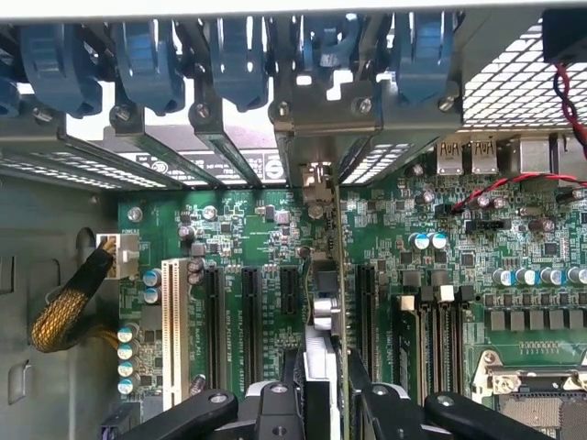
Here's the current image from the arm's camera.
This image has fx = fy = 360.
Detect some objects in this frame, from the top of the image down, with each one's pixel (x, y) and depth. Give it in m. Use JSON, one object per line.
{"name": "red wire", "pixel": [561, 71], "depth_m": 0.080}
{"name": "red wire", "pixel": [459, 206], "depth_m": 0.179}
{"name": "blue silver capacitor", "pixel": [437, 240], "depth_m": 0.190}
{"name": "blue silver capacitor", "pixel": [418, 241], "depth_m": 0.191}
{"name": "white power connector", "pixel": [127, 254], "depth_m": 0.181}
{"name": "black expansion slot", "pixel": [364, 275], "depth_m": 0.190}
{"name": "black expansion slot", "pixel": [289, 275], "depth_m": 0.190}
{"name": "blue silver capacitor", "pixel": [550, 276], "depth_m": 0.190}
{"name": "black expansion slot", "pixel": [214, 277], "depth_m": 0.190}
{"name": "blue silver capacitor", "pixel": [152, 278], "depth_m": 0.192}
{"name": "black expansion slot", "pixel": [251, 280], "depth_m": 0.188}
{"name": "white PCI slot", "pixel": [174, 286], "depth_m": 0.186}
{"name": "blue silver capacitor", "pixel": [151, 295], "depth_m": 0.192}
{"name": "green computer motherboard", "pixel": [481, 302], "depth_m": 0.198}
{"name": "black expansion slot", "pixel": [456, 311], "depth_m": 0.190}
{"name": "blue silver capacitor", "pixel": [128, 332], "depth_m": 0.191}
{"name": "black expansion slot", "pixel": [424, 367], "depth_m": 0.194}
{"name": "blue silver capacitor", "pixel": [127, 368], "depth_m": 0.191}
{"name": "blue silver capacitor", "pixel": [128, 385], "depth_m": 0.190}

